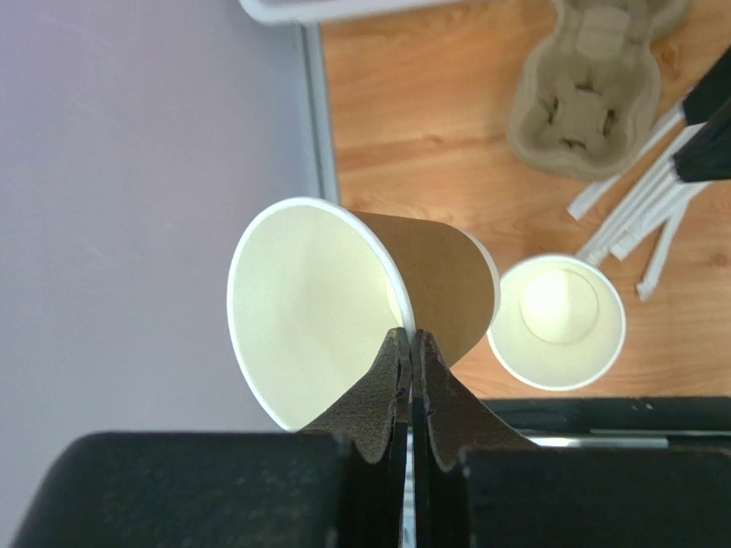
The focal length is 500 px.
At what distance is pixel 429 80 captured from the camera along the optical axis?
1.576ft

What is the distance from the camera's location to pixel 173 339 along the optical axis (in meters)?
0.404

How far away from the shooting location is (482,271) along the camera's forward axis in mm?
214

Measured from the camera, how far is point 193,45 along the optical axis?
17.45 inches

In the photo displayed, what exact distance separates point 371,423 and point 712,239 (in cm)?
42.2

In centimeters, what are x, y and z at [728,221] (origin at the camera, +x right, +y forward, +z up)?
(29.9, 37.7, 4.4)

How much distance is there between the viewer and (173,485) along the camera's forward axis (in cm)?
3.2

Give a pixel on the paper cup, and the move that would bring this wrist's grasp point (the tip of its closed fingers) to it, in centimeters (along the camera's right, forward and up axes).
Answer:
[311, 308], offset (-3.6, 5.7, 0.6)

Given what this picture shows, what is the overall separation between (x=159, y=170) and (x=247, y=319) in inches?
10.23

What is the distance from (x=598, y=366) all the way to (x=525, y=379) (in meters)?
0.047

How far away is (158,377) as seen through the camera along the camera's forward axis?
389 millimetres

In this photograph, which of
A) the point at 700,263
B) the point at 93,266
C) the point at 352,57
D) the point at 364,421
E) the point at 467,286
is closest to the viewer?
the point at 364,421

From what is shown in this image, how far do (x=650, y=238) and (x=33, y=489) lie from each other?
0.475 m

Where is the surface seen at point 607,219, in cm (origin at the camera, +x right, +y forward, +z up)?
(21.2, 41.4, 4.8)

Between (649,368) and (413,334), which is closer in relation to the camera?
(413,334)

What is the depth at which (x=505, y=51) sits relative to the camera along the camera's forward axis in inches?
17.57

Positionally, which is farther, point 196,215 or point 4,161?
point 196,215

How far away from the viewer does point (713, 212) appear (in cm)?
38.1
